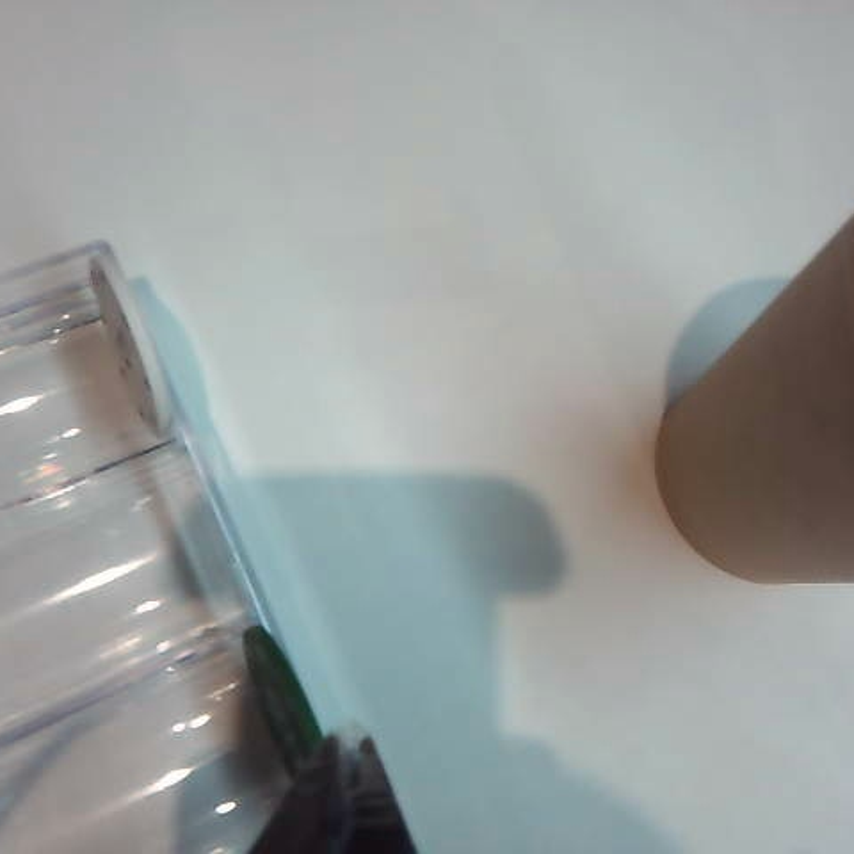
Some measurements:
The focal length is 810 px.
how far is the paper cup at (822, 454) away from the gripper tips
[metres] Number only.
0.086
